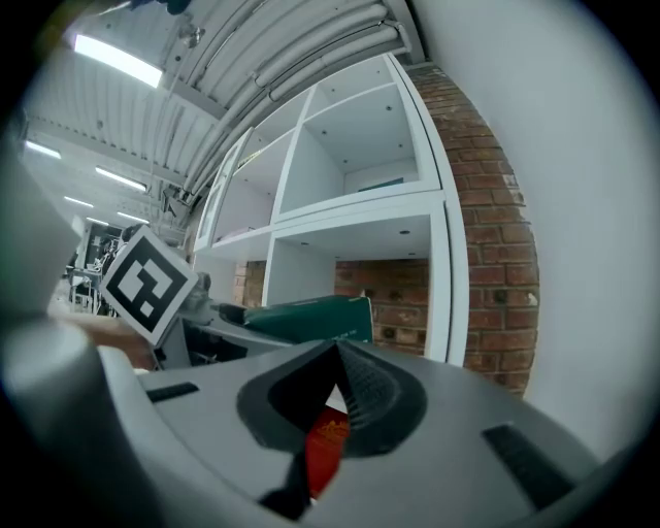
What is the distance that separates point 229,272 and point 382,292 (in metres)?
0.825

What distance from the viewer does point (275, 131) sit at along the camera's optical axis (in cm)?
62.6

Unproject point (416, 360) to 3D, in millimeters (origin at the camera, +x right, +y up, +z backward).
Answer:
(44, -52, -69)

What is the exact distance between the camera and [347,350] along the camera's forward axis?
0.301 ft

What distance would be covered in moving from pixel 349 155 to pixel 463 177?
0.384 meters

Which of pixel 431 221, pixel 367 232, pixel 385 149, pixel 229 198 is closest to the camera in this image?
pixel 431 221

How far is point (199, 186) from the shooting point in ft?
6.259

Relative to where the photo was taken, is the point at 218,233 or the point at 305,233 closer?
the point at 305,233

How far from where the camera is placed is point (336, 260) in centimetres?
44.9

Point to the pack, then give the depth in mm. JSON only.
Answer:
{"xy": [308, 316], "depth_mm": 161}

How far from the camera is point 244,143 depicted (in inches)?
23.02

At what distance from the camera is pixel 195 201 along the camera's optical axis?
268.5 cm

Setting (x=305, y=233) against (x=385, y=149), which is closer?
(x=305, y=233)

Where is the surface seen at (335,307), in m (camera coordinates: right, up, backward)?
(0.003, -0.053, -0.177)

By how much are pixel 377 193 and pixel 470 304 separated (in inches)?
15.60

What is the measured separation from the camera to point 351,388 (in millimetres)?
85

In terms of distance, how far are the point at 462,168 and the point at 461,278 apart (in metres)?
0.519

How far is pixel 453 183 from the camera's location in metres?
0.143
